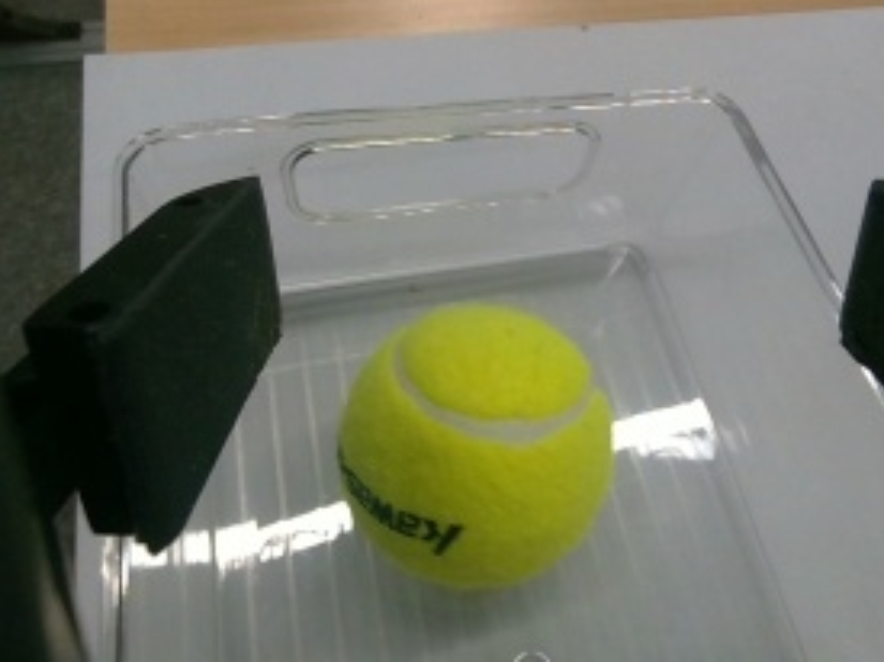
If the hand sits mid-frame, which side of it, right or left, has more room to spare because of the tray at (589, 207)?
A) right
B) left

B

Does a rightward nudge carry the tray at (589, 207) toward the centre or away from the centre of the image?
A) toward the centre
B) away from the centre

B

